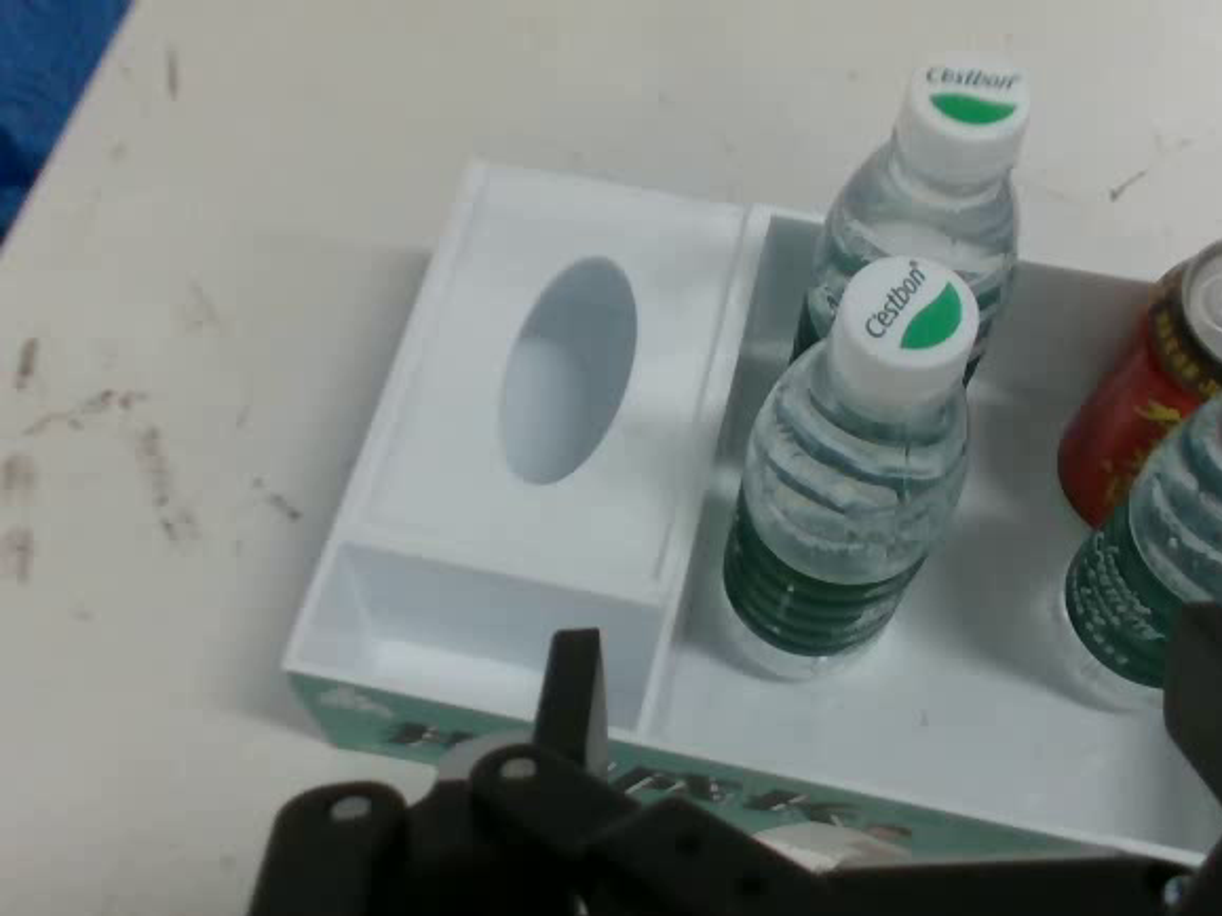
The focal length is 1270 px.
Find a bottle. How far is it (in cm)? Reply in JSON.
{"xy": [855, 459], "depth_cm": 31.3}
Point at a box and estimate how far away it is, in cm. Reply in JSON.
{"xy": [594, 353], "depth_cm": 42.6}
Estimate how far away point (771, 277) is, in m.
0.461
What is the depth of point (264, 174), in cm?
54.0
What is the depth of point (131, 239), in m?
0.521
